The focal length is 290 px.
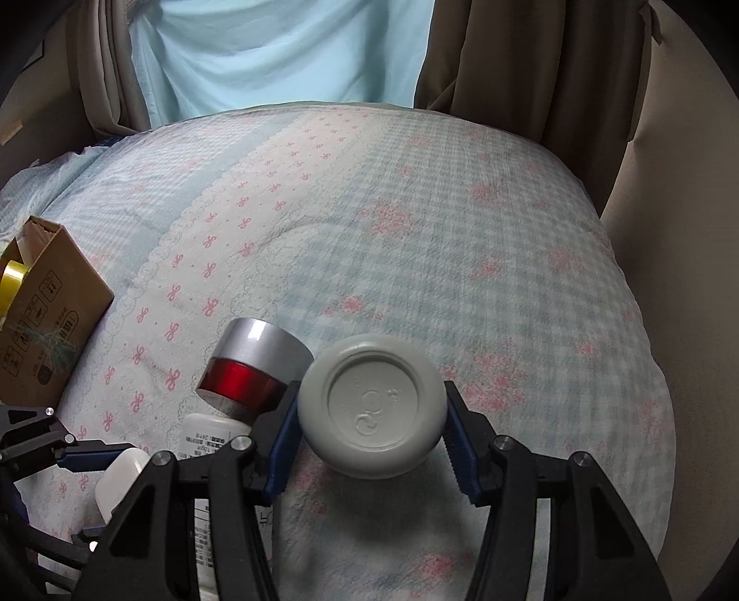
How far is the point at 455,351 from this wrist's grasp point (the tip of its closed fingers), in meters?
0.063

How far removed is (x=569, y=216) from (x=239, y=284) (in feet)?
1.177

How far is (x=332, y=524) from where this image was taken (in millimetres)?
112

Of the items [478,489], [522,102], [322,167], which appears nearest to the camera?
[478,489]

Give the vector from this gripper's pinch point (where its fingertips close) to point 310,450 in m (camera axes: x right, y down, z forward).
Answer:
(-0.032, 0.034, 0.006)

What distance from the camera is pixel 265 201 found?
10.15 inches

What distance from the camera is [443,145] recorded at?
340mm

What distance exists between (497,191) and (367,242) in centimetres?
17.5

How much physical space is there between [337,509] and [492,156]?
0.430 metres

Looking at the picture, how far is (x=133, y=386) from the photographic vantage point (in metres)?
0.150

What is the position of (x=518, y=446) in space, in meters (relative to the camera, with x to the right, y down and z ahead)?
(0.044, 0.038, 0.069)

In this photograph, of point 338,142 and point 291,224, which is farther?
point 338,142

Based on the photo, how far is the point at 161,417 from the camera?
140mm

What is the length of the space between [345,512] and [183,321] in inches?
6.76

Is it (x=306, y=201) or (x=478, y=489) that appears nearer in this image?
(x=478, y=489)

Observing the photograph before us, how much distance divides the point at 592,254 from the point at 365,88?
30.47 inches

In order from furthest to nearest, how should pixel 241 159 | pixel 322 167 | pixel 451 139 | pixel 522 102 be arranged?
1. pixel 522 102
2. pixel 451 139
3. pixel 241 159
4. pixel 322 167

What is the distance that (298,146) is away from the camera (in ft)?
1.113

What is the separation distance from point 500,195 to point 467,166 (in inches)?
2.61

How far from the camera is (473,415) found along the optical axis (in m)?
0.087

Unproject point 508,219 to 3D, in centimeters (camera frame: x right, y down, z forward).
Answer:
(13.6, -9.5, 24.1)

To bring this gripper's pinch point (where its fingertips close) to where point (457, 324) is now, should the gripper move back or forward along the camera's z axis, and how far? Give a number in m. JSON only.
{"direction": "forward", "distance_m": 0.045}

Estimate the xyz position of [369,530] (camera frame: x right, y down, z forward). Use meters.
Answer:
(0.000, 0.105, 0.111)

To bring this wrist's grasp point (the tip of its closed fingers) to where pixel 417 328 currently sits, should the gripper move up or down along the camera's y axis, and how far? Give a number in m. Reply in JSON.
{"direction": "up", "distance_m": 0.030}

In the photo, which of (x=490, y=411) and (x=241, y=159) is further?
(x=241, y=159)

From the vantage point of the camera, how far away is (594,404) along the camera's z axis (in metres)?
0.135

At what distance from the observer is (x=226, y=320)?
0.594ft
